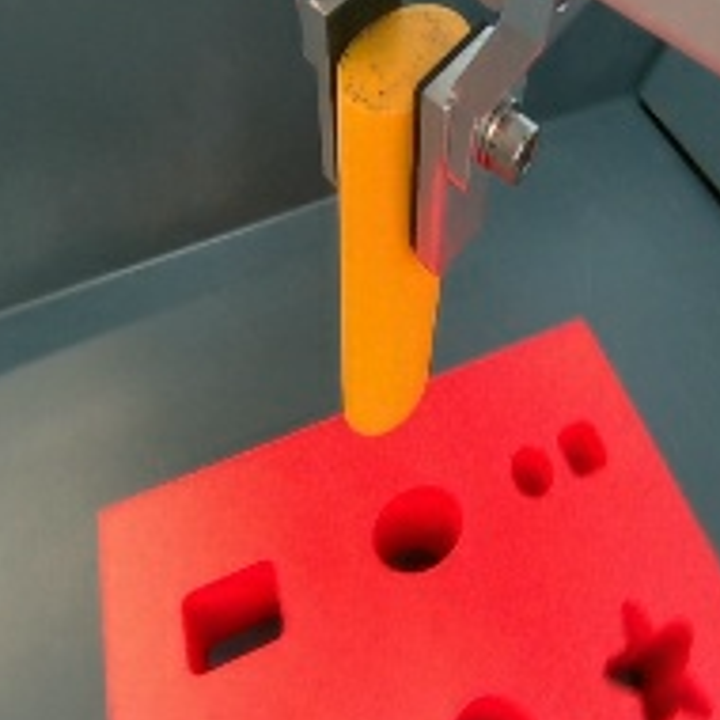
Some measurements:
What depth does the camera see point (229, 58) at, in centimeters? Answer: 33 centimeters
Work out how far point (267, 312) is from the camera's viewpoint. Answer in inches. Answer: 14 inches
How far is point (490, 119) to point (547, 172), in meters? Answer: 0.32 meters
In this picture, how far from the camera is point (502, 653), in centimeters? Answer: 22 centimeters
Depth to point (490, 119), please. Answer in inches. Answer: 4 inches
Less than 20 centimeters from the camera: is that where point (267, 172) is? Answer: no
